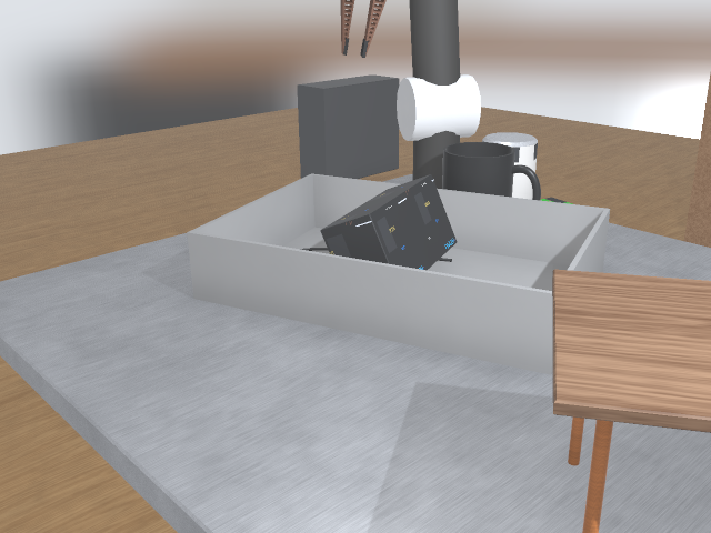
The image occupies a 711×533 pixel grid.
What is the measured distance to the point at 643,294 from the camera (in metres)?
0.455

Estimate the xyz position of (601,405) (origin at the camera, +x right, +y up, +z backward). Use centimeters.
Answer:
(11.2, -6.4, -34.1)

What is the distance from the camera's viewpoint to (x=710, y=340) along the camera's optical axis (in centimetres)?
39.9

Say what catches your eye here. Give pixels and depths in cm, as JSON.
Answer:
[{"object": "box", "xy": [396, 228], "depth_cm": 75.0}]

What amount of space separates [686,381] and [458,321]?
12.24 inches

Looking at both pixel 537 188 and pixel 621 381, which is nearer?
pixel 621 381

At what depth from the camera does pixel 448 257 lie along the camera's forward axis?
35.29 inches

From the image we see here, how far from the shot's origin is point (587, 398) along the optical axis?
347mm

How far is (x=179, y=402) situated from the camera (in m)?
0.607

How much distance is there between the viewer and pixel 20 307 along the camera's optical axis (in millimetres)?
785

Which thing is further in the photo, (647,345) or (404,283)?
(404,283)

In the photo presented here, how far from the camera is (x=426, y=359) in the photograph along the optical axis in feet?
2.194

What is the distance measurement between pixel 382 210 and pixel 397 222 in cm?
2.6

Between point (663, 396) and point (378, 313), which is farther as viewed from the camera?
point (378, 313)

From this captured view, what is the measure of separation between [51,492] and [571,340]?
5.290ft

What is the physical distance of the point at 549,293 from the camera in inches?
24.24

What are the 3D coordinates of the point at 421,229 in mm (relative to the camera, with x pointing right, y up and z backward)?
(70, 40, -796)

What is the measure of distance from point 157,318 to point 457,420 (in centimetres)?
33.7
